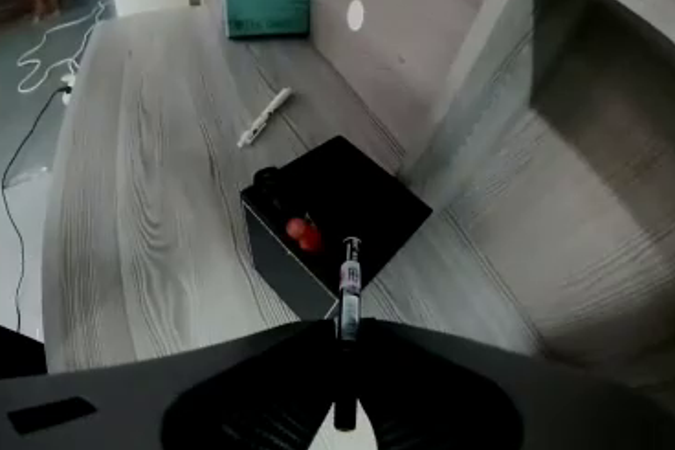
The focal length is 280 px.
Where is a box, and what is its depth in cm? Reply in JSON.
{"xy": [332, 188], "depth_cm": 17.4}
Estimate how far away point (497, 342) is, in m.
0.247
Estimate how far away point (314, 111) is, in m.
0.405
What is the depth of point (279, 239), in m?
0.143
